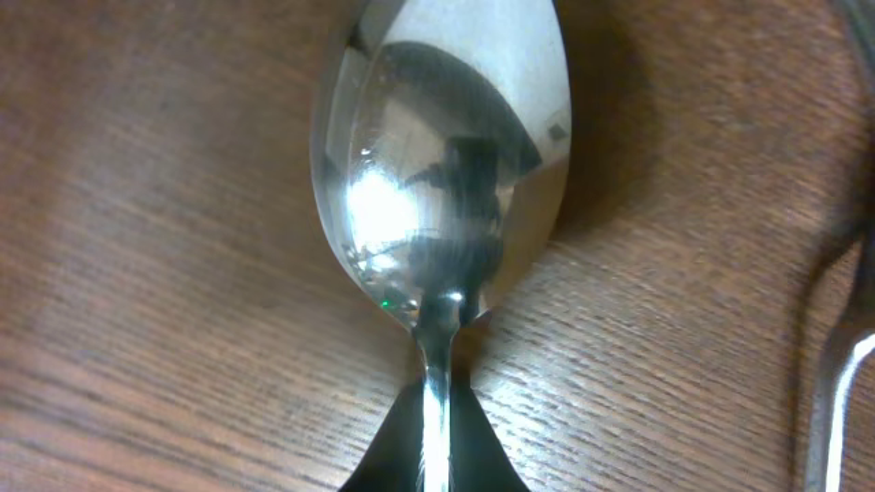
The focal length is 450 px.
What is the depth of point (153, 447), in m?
0.103
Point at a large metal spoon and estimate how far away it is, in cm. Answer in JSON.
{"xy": [442, 125], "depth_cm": 6.7}
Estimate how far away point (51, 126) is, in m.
0.081
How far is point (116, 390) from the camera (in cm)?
9.8
